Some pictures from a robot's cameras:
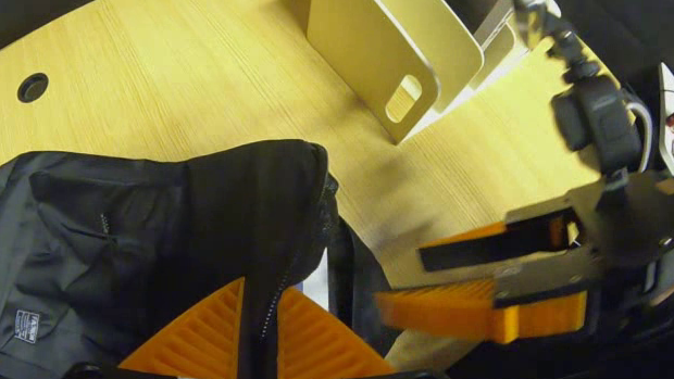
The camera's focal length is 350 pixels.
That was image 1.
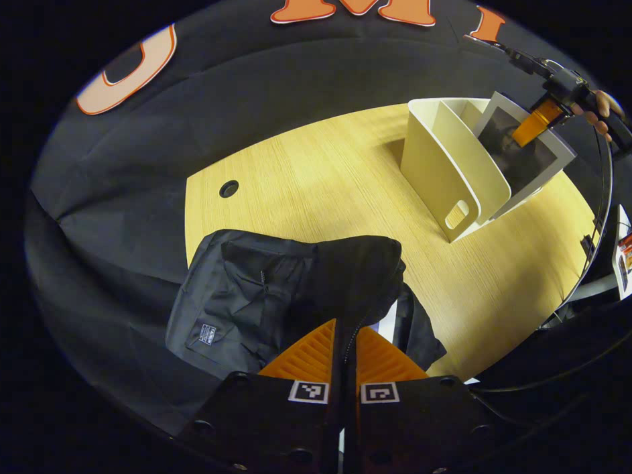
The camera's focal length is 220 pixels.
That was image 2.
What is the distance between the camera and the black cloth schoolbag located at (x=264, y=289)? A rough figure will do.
~323 millimetres

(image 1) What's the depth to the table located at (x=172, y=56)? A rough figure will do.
~396 millimetres

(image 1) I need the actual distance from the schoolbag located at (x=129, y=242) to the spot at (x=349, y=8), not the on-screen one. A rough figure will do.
~353 millimetres

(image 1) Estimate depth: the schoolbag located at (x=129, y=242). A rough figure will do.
~279 millimetres

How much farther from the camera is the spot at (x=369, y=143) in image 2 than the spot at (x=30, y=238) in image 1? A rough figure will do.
237 millimetres

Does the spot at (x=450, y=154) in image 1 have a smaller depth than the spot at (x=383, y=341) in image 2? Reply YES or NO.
NO

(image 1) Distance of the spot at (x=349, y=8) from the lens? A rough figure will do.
~326 millimetres

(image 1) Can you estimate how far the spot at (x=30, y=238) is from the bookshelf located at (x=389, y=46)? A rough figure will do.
~423 millimetres

